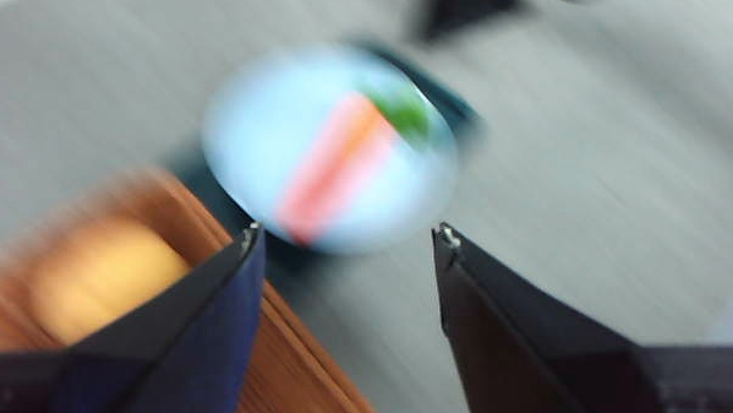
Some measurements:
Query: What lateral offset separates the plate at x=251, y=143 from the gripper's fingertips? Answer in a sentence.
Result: The lateral offset of the plate from the gripper fingertips is 9.1 centimeters left.
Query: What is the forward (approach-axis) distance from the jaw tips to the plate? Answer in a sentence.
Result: Counting only the direction the gripper points, the plate is ahead of the jaw tips by 35.9 centimeters.
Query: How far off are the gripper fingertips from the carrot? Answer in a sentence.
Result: Distance from the claw tips to the carrot is estimated at 36.4 centimeters.
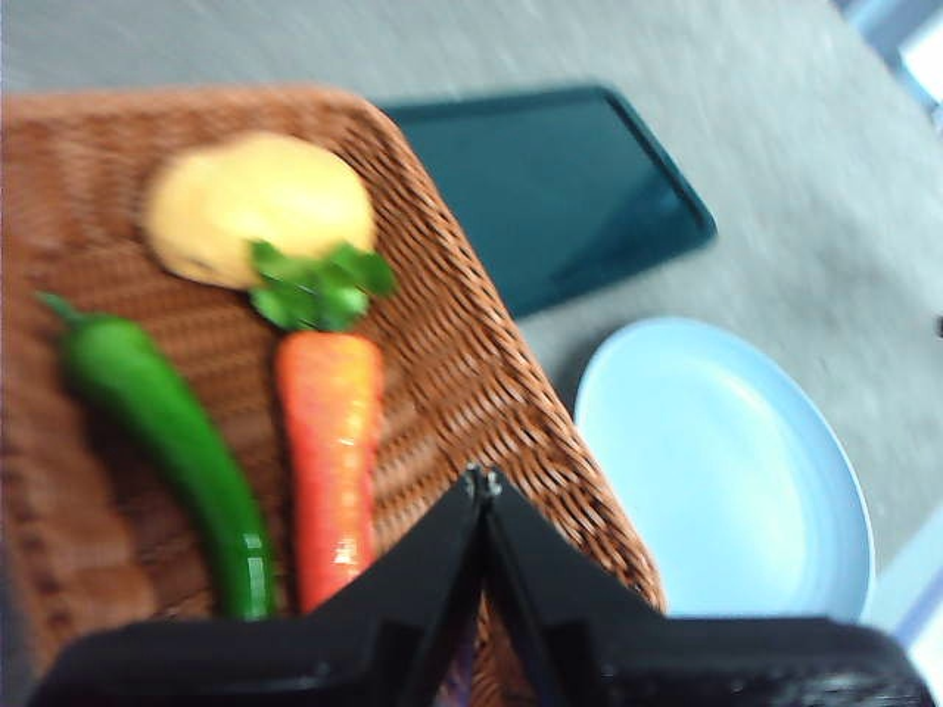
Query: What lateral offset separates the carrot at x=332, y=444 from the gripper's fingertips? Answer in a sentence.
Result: The lateral offset of the carrot at x=332, y=444 from the gripper fingertips is 5.8 centimeters left.
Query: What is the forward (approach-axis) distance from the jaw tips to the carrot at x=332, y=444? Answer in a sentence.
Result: Counting only the direction the gripper points, the carrot at x=332, y=444 is ahead of the jaw tips by 11.6 centimeters.
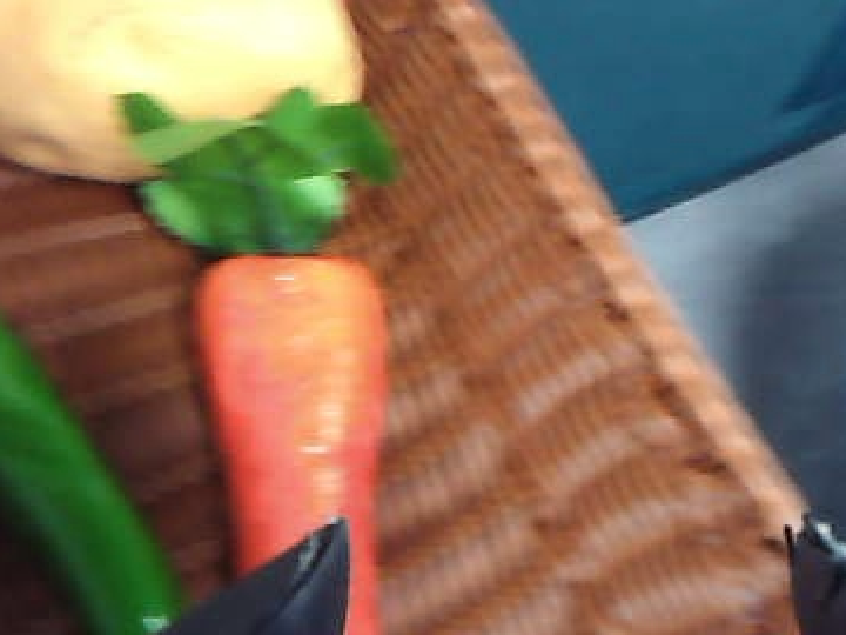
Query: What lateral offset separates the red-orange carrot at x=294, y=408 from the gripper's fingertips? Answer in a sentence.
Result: The lateral offset of the red-orange carrot at x=294, y=408 from the gripper fingertips is 6.2 centimeters left.
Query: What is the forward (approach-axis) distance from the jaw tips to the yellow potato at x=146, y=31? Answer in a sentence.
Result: Counting only the direction the gripper points, the yellow potato at x=146, y=31 is ahead of the jaw tips by 13.3 centimeters.
